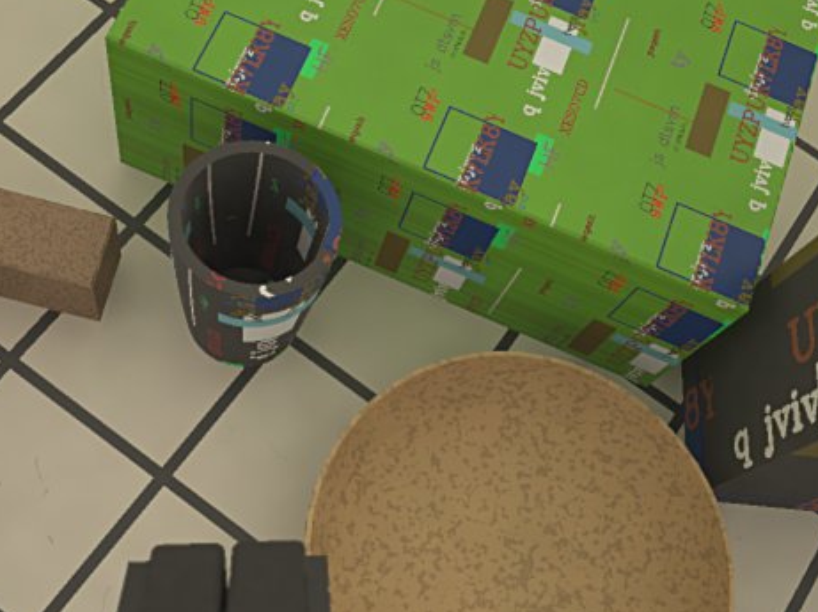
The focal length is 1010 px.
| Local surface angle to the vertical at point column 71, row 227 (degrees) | 90° |
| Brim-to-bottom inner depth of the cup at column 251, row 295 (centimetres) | 6.2 cm |
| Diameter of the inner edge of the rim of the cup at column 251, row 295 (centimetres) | 3.8 cm |
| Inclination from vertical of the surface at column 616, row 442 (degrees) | 31° |
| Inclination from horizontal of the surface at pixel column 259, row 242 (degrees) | 85° |
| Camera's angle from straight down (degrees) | 26° |
